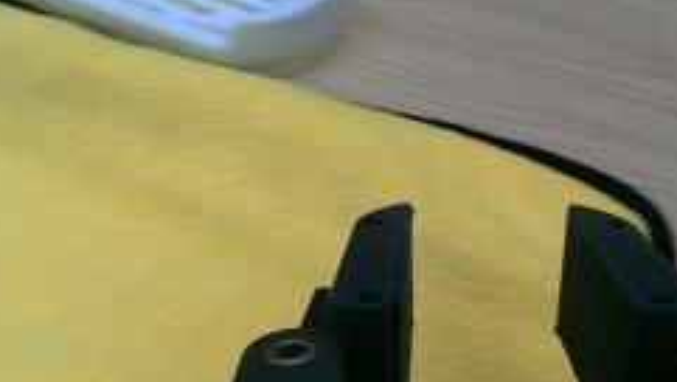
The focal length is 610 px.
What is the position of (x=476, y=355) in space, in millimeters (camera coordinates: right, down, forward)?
(36, 43, 154)

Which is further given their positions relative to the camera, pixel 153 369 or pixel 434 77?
pixel 434 77

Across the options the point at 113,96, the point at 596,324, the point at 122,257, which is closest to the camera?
the point at 596,324

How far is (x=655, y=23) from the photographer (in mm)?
247

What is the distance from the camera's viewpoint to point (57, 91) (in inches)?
9.03

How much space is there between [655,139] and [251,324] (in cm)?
15.0

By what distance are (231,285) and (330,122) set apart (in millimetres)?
59

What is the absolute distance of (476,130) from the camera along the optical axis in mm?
209

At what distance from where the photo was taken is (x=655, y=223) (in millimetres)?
179

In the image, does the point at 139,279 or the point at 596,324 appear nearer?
the point at 596,324

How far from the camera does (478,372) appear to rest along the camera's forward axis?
0.151 metres

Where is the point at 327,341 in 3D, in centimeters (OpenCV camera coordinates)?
(-0.1, 1.8, 7.2)

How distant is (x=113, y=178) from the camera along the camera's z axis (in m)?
0.204

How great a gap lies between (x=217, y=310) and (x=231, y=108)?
66mm

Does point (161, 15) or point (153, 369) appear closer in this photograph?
point (153, 369)

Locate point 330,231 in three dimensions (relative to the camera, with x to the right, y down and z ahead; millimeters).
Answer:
(-2, 12, 185)

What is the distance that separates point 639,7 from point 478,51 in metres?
0.082

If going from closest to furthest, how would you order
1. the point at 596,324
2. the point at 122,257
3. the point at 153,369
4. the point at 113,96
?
the point at 596,324, the point at 153,369, the point at 122,257, the point at 113,96

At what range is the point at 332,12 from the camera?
229 millimetres

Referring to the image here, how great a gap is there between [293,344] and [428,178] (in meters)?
0.121

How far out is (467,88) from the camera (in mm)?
224

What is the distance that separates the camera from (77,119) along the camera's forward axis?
222 millimetres

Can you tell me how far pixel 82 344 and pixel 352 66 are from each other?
0.131 metres
